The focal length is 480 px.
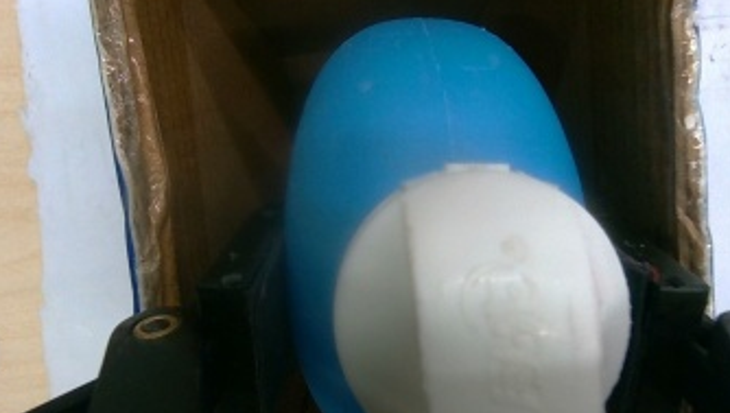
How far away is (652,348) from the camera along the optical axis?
71mm

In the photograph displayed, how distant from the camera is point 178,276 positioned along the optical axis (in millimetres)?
73

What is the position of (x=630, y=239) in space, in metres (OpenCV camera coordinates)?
(0.045, 0.006, 0.079)

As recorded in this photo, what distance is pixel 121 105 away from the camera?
8.1cm

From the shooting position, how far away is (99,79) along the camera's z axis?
24.9cm

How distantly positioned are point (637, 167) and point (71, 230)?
0.869 ft

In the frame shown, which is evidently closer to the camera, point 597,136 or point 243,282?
point 243,282

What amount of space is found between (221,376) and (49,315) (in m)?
0.24

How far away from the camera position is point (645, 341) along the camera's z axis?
0.07 m

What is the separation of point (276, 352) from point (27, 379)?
271 mm

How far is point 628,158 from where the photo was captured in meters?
0.09

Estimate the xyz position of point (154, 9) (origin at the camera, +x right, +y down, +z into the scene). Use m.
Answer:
(-0.040, -0.037, 0.091)

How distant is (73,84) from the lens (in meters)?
0.25

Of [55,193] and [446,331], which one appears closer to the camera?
[446,331]

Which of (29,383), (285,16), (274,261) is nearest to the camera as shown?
(274,261)

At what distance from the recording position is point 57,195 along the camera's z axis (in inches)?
9.98

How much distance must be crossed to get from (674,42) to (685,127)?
15 millimetres
